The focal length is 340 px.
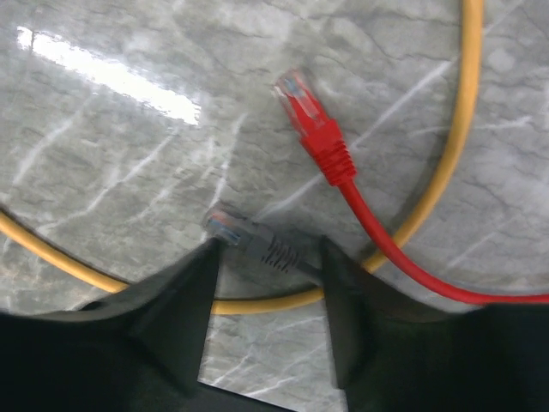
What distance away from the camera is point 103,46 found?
0.384 feet

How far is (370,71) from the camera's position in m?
0.121

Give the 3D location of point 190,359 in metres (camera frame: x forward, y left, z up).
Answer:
(0.100, 0.027, -0.046)

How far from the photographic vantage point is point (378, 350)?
0.188 feet

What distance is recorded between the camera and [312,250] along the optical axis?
0.501ft

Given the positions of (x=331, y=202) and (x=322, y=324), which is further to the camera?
(x=322, y=324)

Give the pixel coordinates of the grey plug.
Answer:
[244,236]

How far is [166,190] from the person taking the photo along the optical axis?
0.140 metres

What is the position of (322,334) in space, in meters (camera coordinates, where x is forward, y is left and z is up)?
(0.175, -0.022, -0.067)

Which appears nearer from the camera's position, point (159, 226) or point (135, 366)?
point (135, 366)

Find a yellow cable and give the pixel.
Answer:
(463, 129)

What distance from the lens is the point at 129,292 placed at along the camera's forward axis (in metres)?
0.087

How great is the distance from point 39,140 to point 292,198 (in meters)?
0.102

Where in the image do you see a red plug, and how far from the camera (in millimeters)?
[304,107], 116 millimeters

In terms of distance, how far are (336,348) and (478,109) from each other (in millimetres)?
101

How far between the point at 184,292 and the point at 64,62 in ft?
0.308

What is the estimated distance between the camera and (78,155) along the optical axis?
134mm

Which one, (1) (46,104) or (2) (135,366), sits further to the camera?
(1) (46,104)

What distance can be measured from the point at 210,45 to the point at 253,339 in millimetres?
140

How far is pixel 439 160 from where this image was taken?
135mm
